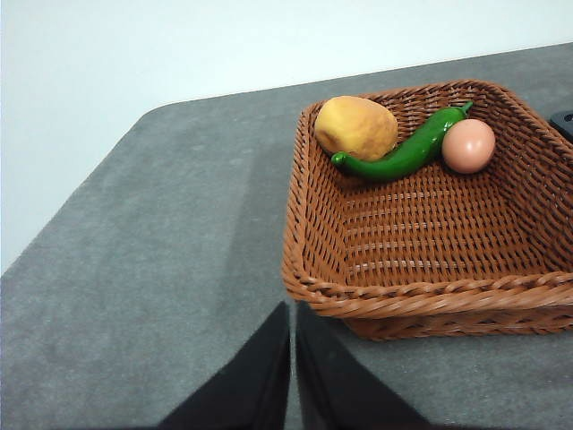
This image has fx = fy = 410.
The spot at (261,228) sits 0.366 metres from the camera.
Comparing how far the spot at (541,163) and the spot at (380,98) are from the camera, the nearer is the spot at (541,163).
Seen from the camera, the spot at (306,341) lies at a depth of 0.096 metres.
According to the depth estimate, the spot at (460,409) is 0.207 metres from the camera.
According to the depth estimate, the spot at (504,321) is 0.223 metres from the camera.
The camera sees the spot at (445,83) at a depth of 0.414 metres.
